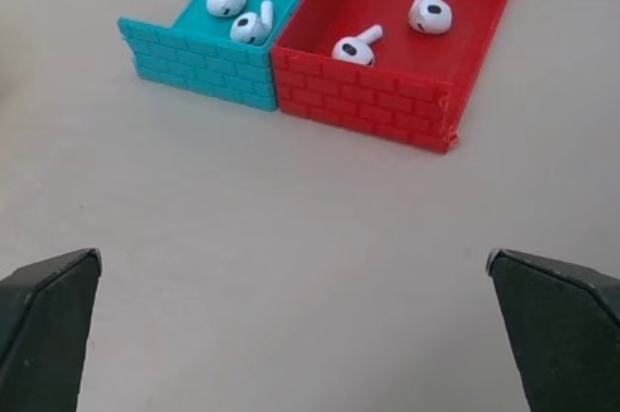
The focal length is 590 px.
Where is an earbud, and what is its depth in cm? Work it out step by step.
Position in the image: (429, 14)
Edges: (414, 3), (452, 22)
Size in pixels = sqrt((452 - 414)^2 + (22 - 3)^2) = 42 px
True size ≈ 1.8 cm
Depth = focal length * true size / size in pixels = 590 * 1.8 / 42 = 25.3 cm
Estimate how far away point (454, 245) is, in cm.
20.0
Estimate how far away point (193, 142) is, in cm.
24.6
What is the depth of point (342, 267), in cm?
20.4
